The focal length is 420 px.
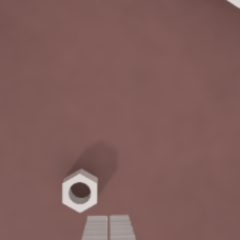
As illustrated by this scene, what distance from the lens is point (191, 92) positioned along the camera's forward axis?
242 mm

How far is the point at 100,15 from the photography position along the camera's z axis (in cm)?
23.4

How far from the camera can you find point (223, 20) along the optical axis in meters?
0.235

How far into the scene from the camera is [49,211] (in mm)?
254

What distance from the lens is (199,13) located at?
0.769 feet

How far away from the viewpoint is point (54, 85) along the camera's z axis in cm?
24.1

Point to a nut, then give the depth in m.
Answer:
(75, 200), 0.246 m

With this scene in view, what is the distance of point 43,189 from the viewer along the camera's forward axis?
25.2cm

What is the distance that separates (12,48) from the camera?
0.237 metres
